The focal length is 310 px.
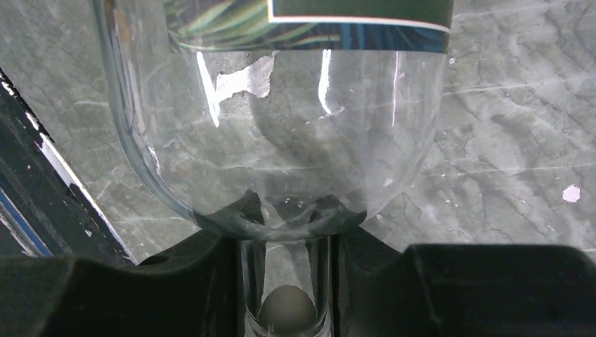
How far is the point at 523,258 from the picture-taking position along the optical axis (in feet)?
0.11

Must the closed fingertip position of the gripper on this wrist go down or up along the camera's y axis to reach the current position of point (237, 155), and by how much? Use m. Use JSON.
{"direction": "up", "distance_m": 0.022}

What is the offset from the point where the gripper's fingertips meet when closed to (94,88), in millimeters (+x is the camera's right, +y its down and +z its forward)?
(-107, -61, 14)

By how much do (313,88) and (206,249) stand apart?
0.05m

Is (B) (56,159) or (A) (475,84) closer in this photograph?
(A) (475,84)

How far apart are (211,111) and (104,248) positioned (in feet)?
0.55

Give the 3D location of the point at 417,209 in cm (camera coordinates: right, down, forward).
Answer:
(5.3, 2.0, 14.3)

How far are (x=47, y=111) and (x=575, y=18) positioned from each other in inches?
10.10

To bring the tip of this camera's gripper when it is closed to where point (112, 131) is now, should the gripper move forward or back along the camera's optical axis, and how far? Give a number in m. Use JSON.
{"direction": "forward", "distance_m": 0.019}

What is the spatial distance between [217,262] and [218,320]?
0.049 ft

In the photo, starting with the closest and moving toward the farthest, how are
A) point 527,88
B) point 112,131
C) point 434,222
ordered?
1. point 527,88
2. point 434,222
3. point 112,131

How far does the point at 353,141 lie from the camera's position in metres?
0.09

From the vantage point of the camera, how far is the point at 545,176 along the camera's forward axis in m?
0.13

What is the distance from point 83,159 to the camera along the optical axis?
17.9 cm

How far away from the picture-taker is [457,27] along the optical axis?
0.12m

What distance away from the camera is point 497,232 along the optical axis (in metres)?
0.14

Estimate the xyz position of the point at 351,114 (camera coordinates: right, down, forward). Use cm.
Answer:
(1.3, -1.4, 8.4)

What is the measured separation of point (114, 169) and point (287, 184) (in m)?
0.14

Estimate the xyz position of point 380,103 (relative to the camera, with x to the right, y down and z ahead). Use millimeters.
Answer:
(22, -18, 87)

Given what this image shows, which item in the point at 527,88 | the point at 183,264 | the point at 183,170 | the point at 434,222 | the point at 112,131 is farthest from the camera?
the point at 112,131

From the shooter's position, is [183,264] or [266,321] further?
[266,321]

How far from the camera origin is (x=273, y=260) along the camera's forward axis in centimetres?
17.0

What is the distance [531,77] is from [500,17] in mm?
26

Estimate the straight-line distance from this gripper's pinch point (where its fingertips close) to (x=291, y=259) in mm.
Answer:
37

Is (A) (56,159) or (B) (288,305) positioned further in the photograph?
(A) (56,159)

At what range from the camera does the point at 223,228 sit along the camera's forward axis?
9.2 cm

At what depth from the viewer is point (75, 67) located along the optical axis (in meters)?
0.16
